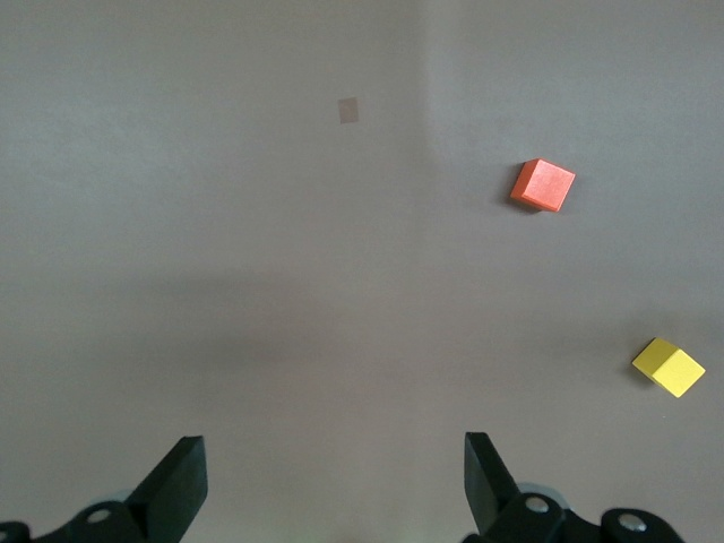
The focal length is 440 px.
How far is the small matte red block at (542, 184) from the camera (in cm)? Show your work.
Real size ≈ 6.0 cm
Edge pixels: (519, 174), (566, 195)
Apparent size = √((566 − 519)² + (195 − 174)²) = 51 px
Depth = focal length × real size / apparent size = 440 × 6.0 / 51 = 51.8 cm
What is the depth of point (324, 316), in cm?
59.7
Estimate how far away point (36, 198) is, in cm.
57.2
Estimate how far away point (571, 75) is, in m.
0.54
